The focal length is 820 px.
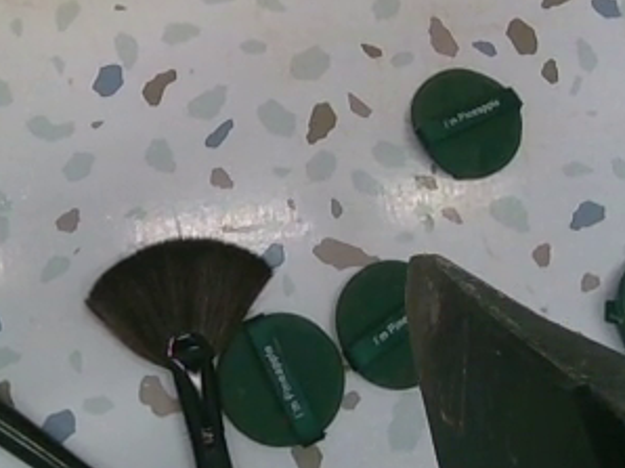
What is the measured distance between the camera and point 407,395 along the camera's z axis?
356 millimetres

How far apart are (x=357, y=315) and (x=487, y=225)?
0.075 m

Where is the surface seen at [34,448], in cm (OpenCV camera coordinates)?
(-10.4, 8.0, 30.5)

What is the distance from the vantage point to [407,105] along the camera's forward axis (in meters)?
0.377

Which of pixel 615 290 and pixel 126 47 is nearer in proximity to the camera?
pixel 126 47

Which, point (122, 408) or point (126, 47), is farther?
point (126, 47)

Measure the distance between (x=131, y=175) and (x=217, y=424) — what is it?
0.351 ft

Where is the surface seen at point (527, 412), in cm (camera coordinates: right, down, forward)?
(2.4, 2.0, 10.0)

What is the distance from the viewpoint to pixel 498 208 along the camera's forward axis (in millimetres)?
379

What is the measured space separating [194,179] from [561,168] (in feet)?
0.557

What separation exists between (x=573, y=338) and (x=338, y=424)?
24.8cm

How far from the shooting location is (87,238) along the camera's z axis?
0.333 metres

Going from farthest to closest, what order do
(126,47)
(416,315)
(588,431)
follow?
(126,47) → (416,315) → (588,431)

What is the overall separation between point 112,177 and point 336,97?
0.107m

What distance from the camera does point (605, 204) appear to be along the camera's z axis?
39.3 cm

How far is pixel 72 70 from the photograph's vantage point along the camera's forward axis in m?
0.342

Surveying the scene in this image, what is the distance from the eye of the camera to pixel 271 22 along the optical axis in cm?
36.8

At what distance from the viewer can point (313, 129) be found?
1.196 ft

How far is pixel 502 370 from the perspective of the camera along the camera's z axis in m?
0.108

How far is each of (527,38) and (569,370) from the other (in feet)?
1.080

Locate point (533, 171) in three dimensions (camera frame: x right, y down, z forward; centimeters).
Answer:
(10.0, -3.0, 38.7)

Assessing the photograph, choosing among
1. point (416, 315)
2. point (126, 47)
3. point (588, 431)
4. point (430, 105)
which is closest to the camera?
point (588, 431)

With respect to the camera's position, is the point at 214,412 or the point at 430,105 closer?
the point at 214,412
